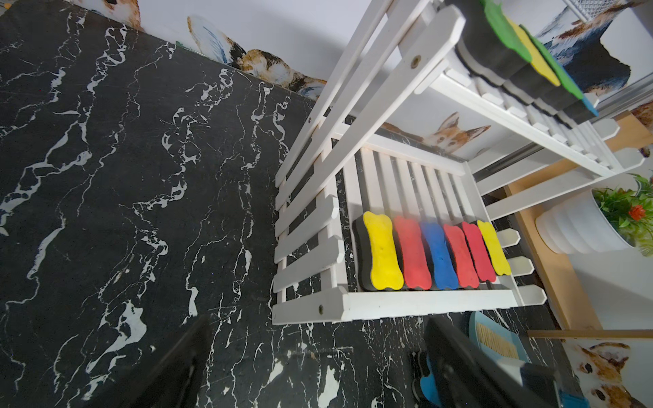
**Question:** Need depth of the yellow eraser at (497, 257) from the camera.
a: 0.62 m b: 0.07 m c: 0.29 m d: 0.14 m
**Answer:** c

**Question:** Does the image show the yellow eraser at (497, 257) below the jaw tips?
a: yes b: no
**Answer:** b

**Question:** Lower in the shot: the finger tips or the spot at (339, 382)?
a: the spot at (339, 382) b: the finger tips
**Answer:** a

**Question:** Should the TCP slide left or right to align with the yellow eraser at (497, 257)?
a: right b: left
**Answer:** a

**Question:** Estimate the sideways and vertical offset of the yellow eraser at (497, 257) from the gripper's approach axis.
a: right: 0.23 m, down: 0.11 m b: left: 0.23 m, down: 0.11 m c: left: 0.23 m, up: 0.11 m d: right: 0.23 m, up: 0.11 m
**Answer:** a

